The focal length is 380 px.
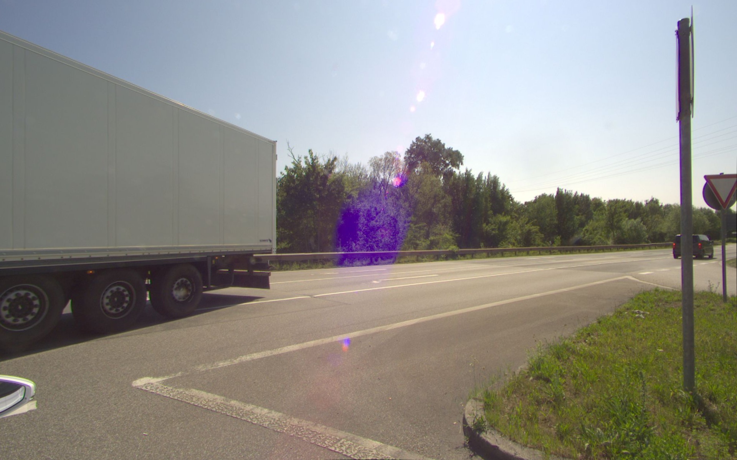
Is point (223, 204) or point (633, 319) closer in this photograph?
point (633, 319)

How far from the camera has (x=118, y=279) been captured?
6.09 m

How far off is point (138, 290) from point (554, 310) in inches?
319

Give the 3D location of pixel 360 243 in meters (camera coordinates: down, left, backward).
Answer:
(0.41, 0.61, -26.66)

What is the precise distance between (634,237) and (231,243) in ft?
220

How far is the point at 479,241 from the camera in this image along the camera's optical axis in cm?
4864

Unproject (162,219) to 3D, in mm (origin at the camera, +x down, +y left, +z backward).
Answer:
(-315, 3764, -6887)

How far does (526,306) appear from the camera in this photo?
27.7ft

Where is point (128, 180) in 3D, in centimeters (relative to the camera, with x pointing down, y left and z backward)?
(-91, 402, -628)

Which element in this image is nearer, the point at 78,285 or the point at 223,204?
the point at 78,285

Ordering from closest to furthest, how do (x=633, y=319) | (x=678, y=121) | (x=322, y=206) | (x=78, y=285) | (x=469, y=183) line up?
(x=678, y=121), (x=78, y=285), (x=633, y=319), (x=322, y=206), (x=469, y=183)

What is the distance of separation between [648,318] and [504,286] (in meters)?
5.55

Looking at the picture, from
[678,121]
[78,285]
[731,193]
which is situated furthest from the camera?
[731,193]

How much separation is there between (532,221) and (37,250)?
67527 mm

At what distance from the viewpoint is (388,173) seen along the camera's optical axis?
5293 centimetres

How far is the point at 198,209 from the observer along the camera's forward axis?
766 centimetres

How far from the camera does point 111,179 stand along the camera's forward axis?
6.03 meters

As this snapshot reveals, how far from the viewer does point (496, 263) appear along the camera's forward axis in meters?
23.6

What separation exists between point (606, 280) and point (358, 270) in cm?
1040

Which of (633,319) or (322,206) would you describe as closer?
(633,319)

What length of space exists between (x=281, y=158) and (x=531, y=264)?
18.3 metres

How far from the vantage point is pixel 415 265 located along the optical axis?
21.9 meters

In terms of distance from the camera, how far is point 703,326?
5.99 metres
